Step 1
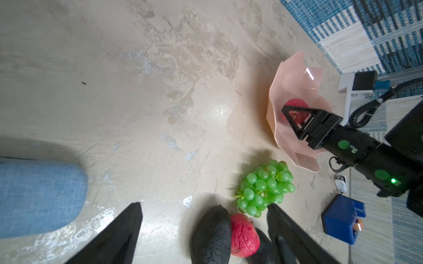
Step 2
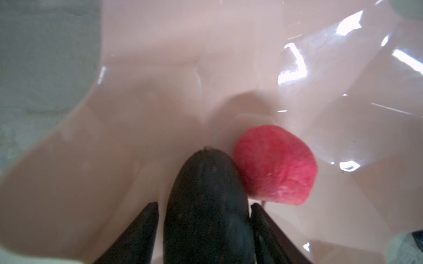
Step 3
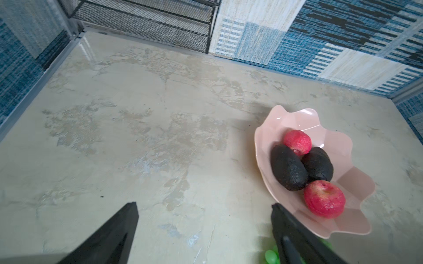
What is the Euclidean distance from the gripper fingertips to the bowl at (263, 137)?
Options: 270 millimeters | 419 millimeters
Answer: 270 millimeters
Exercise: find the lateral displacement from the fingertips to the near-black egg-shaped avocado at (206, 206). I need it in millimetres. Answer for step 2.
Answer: Right by 2 millimeters
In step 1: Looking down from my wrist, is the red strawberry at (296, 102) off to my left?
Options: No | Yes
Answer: No
